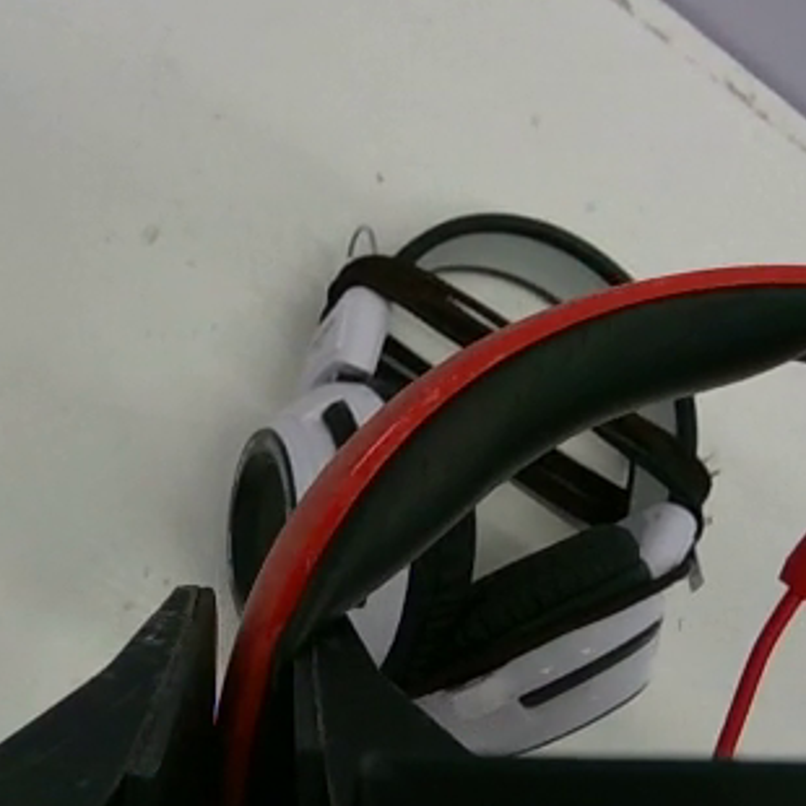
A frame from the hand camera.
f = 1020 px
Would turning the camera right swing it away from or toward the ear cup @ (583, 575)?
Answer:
Toward.
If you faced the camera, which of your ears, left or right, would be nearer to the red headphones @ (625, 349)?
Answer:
Left.
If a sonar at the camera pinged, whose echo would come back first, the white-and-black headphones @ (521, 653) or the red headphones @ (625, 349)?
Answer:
The red headphones.
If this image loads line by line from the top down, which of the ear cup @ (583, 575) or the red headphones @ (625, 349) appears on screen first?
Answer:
The red headphones.
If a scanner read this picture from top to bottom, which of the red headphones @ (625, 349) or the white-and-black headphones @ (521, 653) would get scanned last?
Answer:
The white-and-black headphones.
